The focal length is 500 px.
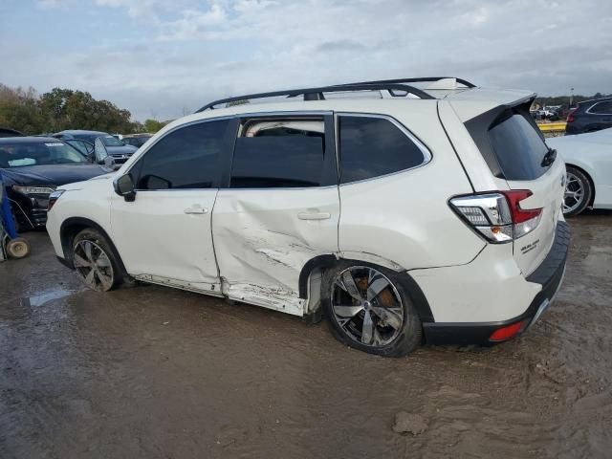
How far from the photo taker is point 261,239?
11.7ft

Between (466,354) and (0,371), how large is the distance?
3.30 m

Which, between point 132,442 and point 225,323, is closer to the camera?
point 132,442

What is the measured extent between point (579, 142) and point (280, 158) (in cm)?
510

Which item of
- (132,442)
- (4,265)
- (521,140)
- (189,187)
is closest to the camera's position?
(132,442)

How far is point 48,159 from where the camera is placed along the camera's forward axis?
8.95 meters

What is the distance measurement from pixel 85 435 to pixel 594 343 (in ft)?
10.8

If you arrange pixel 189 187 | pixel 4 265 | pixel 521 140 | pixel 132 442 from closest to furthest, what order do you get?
pixel 132 442, pixel 521 140, pixel 189 187, pixel 4 265

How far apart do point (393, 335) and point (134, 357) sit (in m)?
1.90

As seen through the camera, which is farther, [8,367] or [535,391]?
[8,367]

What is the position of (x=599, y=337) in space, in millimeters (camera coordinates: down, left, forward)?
(758, -2064, 3521)

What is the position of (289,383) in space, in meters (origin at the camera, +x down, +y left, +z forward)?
(0.99, 0.11, 3.21)

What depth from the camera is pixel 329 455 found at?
2539 millimetres

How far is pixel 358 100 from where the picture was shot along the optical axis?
10.9 feet

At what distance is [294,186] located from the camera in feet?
11.3

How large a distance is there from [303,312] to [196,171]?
1.43 meters

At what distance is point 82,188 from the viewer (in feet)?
15.9

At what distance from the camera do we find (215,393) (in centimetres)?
315

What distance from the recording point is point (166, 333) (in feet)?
13.3

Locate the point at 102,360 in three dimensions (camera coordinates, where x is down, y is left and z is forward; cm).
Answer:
(96, 149, 367)

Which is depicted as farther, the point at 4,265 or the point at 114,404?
the point at 4,265

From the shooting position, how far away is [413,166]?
3.00 meters

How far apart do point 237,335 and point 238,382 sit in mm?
705
